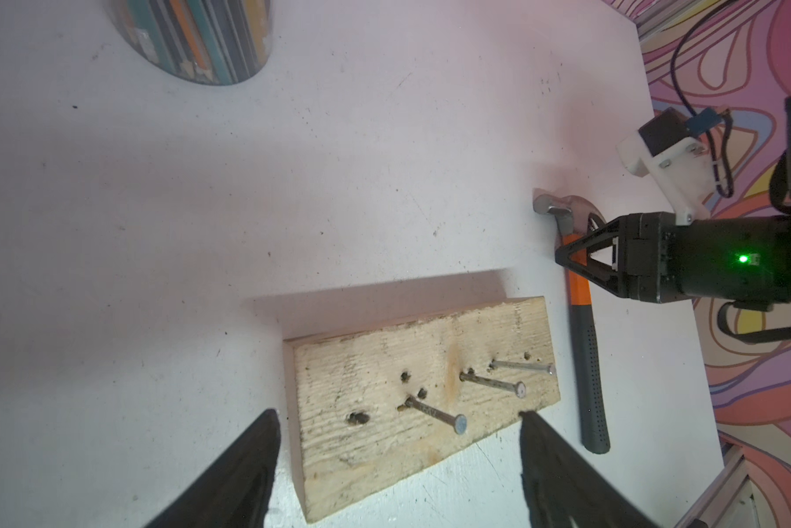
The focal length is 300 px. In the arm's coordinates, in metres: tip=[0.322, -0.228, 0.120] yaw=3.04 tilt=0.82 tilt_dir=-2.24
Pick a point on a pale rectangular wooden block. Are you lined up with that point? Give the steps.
Pale rectangular wooden block: pixel (360, 365)
Where the gripper would land if it went straight down: (330, 388)
Offset right in the image ≈ 0.016 m
Offset up in the image ≈ 0.009 m
Image right, in the arm's axes = (cos(yaw), sin(yaw)) = (cos(3.04), sin(3.04)) = (-0.995, 0.101)
Image up, in the arm's axes = (-sin(yaw), cos(yaw)) = (-0.101, -0.995)
Move = offset right × image right + offset up × image up = 0.016 × (-0.995, 0.101) + 0.009 × (-0.101, -0.995) = (-0.017, -0.007) m
Goal = tip + move = (0.322, -0.228) + (-0.017, -0.007) = (0.305, -0.235) m
Length of the move = √((-0.017)² + (-0.007)²) = 0.018 m
Lined up (within 0.02 m)? 0.018 < 0.02, so yes
